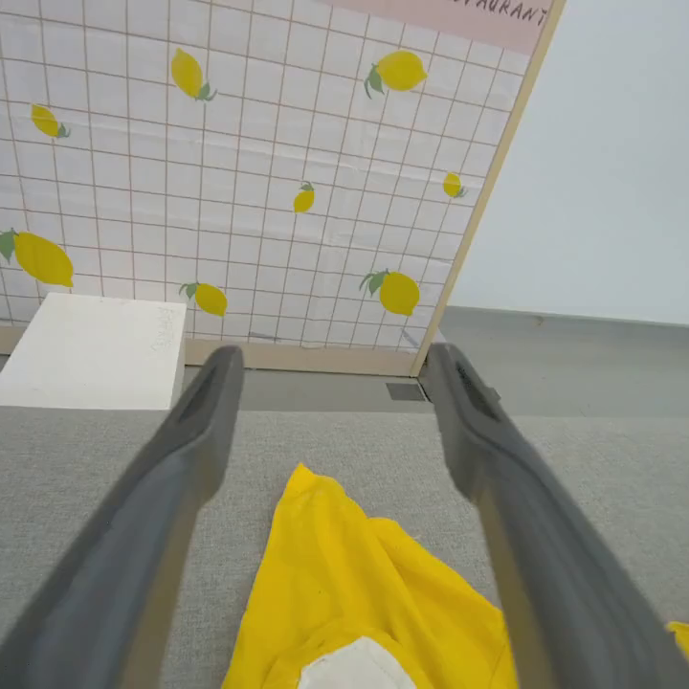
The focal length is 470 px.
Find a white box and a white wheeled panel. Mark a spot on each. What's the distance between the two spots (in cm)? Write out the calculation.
White box: at (93, 355), depth ≈ 66.3 cm
White wheeled panel: at (661, 162), depth ≈ 98.0 cm
Gap across the image ≈ 113.2 cm
Depth gap = 98.0 - 66.3 = 31.7 cm
Total distance = √(gap across the image² + depth gap²) = √(113.2² + 31.7²) = 117.6 cm
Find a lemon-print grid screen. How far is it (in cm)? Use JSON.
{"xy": [87, 143], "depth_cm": 62.8}
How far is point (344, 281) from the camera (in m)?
0.824
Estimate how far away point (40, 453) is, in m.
0.280
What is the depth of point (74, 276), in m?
0.741
